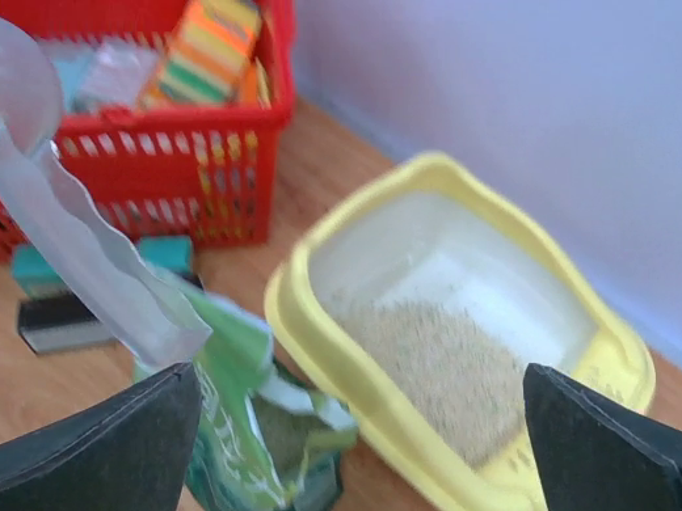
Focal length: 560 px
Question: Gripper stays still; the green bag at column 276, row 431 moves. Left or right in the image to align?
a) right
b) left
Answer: a)

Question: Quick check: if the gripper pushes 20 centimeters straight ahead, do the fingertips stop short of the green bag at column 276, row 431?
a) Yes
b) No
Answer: b)

